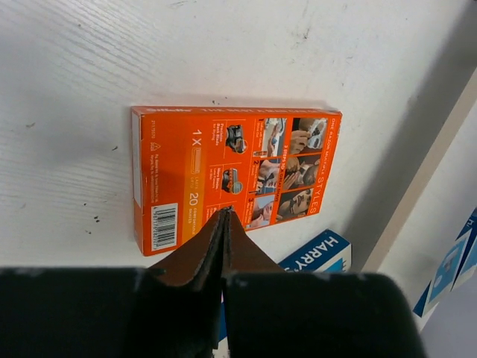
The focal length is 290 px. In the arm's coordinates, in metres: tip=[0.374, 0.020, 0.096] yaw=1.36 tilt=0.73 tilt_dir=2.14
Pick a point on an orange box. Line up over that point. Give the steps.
Orange box: pixel (204, 159)
Going straight down, the gripper lands at: (183, 178)
Offset right in the picture ≈ 0.016 m
Offset up in the picture ≈ 0.011 m
Picture right, in the arm's axes = (cos(yaw), sin(yaw)) = (cos(1.36), sin(1.36)) = (0.209, 0.978)
Picture up, in the arm's axes = (-sin(yaw), cos(yaw)) = (-0.978, 0.209)
Move = offset right × picture right + offset up × picture up = 0.016 × (0.209, 0.978) + 0.011 × (-0.978, 0.209) = (-0.007, 0.018) m
Target = tip + move = (0.374, 0.020) + (-0.007, 0.018) = (0.367, 0.038) m
Length of the move = √((-0.007)² + 0.018²) = 0.019 m
Lined up before moving (within 0.02 m)? 0.019 < 0.02, so yes
